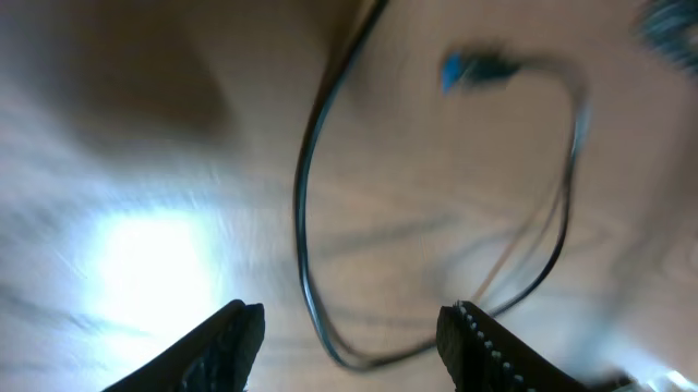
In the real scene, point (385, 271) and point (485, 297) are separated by 10.3 cm, point to point.
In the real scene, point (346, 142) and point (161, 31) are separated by 7.5 cm, point to point.
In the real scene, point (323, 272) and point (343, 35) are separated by 10.6 cm, point to point.
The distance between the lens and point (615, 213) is 29.6 cm.
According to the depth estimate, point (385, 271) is 19.2 cm from the camera.
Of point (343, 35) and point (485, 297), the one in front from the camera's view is point (343, 35).
